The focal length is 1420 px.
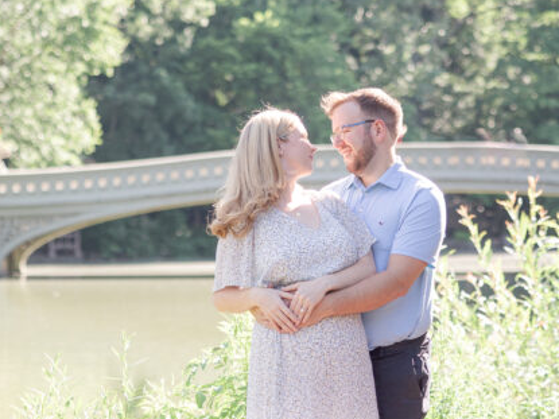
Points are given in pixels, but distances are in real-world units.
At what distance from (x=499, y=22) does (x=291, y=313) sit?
3551 cm

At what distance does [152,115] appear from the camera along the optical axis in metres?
37.2

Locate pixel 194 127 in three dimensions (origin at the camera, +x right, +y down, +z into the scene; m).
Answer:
(-2.23, -2.15, 37.39)

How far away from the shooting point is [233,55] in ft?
119

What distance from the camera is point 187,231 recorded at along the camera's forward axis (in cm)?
3860

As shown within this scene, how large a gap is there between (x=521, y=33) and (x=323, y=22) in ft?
17.7

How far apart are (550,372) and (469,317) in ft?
1.94

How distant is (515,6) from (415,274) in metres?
34.6

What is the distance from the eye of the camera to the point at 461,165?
1029 inches

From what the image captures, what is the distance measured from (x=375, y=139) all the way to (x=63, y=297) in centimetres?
1937

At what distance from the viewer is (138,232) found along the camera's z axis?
1478 inches

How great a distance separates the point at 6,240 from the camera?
2836 centimetres

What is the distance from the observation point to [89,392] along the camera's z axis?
34.2 ft

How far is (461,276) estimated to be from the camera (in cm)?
2539

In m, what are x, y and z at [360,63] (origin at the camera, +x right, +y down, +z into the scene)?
(2.14, -3.85, 37.66)

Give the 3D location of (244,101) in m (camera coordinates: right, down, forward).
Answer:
(-0.92, -2.83, 37.48)

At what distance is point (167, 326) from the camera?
56.6 feet

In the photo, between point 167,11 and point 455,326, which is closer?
point 455,326

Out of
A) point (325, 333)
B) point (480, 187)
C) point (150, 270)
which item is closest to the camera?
point (325, 333)

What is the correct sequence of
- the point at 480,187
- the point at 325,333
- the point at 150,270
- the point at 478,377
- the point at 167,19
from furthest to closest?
the point at 167,19
the point at 150,270
the point at 480,187
the point at 478,377
the point at 325,333

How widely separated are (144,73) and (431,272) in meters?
33.8

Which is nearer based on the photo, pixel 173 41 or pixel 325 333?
pixel 325 333

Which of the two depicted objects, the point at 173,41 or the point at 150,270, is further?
the point at 173,41
